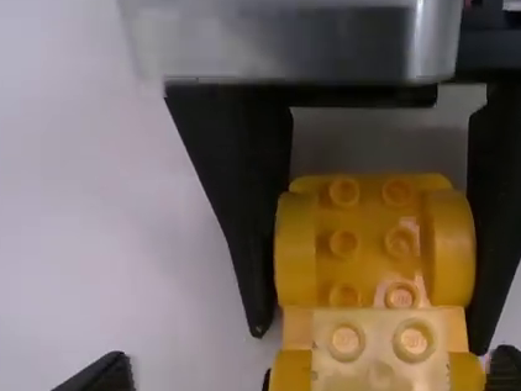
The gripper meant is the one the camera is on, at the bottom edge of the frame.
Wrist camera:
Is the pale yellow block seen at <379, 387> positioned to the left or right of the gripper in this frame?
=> Right.
